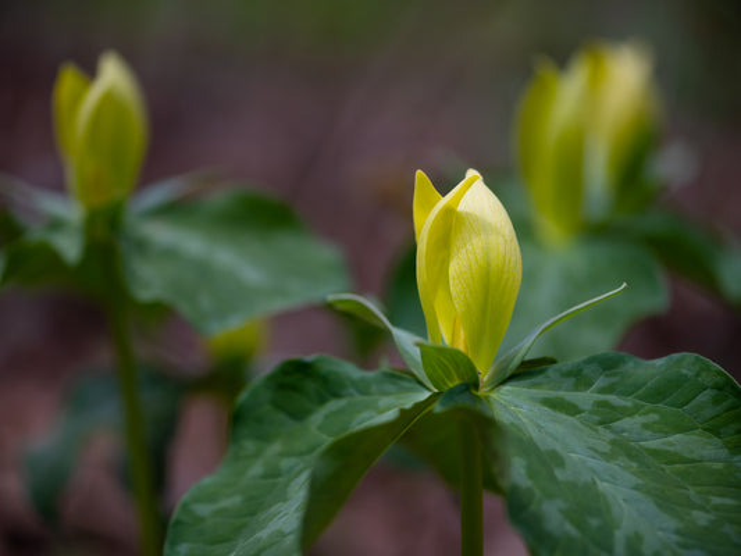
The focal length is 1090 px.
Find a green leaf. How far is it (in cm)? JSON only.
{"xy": [227, 260], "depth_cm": 30.5}
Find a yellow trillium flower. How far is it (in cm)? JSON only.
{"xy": [466, 266], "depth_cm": 22.2}
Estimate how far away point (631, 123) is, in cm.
35.6
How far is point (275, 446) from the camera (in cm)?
22.9
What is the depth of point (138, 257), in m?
0.298
